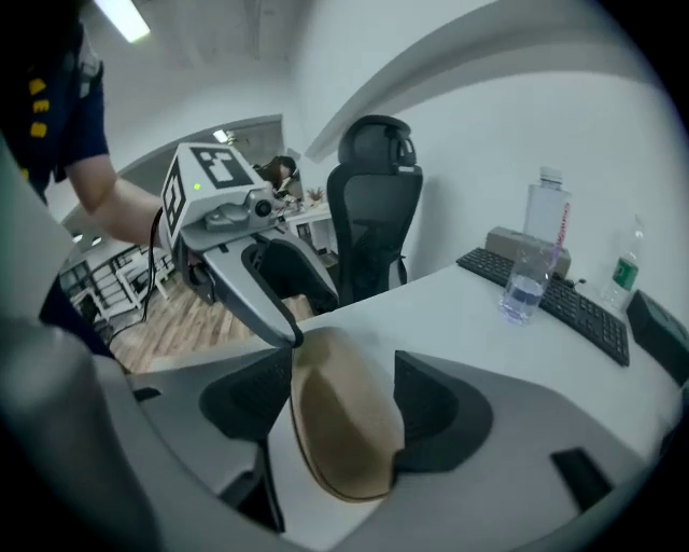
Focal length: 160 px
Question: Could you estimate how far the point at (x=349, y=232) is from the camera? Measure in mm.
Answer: about 488 millimeters

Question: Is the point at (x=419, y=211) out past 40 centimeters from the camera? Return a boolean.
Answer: true

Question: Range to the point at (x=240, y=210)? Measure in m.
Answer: about 0.13 meters

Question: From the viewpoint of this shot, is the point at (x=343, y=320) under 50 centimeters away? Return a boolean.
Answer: true

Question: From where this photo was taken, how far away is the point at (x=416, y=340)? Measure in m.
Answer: about 0.21 meters

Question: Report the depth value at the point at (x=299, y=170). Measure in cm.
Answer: about 210 centimeters

